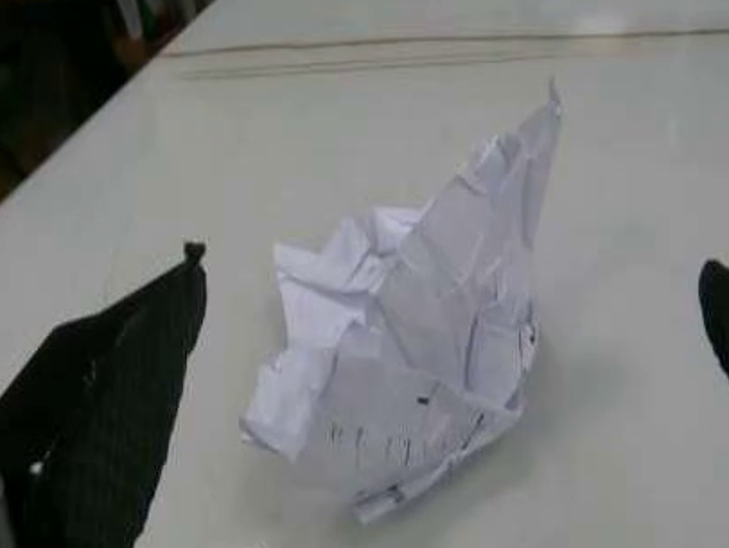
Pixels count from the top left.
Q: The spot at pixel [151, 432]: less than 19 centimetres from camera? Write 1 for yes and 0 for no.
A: 1
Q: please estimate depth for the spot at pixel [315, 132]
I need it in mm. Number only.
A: 387
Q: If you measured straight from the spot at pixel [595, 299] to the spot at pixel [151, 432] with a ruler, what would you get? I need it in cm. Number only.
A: 21.1
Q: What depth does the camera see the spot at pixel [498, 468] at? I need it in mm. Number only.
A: 221
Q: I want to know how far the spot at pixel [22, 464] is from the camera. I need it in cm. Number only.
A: 6.9
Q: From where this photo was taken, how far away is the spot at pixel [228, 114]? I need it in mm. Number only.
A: 426
